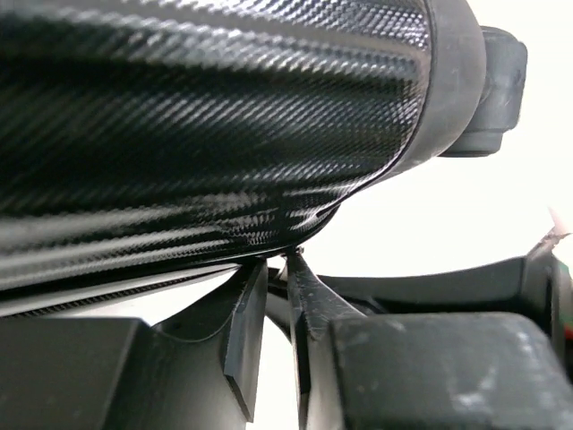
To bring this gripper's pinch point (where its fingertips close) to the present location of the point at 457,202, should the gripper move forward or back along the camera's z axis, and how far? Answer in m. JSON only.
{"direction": "forward", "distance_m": 0.272}

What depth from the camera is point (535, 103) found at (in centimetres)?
51.8

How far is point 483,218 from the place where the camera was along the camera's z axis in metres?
0.44

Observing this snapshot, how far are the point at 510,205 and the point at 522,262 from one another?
16.61 inches

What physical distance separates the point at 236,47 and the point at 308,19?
0.057ft

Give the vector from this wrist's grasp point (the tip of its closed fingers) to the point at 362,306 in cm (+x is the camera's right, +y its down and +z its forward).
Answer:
(3.8, 2.2, 0.7)

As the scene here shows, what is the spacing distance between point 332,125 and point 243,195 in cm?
2.8

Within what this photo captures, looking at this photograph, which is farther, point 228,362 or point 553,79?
point 553,79

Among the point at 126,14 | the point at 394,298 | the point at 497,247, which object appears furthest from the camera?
the point at 497,247

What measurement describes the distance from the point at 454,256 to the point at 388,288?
0.917ft

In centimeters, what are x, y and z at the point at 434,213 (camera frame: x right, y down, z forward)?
(16.5, -0.7, 39.6)

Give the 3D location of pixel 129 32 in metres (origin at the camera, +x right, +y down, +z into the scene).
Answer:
(-0.025, -0.029, 0.054)

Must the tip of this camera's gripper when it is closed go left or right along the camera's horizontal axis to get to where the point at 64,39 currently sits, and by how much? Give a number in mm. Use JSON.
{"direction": "left", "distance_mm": 27}

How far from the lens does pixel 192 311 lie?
0.08 metres

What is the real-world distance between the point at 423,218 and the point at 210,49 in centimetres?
36.1

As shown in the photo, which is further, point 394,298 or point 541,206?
point 541,206

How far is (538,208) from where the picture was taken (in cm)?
51.7

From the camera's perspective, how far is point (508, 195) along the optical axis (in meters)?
0.48

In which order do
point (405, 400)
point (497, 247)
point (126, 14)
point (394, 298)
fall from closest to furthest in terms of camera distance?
point (405, 400), point (126, 14), point (394, 298), point (497, 247)

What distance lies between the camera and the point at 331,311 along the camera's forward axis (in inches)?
3.27

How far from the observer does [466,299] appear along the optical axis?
13.1 cm

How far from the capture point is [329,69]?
0.07 meters

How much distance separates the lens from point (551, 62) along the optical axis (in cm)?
49.1

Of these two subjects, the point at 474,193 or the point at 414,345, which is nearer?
the point at 414,345

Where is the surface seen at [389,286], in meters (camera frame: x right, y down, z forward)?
(0.044, 0.029, 0.155)

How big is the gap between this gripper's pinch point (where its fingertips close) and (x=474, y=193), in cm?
38.5

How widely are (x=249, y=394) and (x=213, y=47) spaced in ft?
0.29
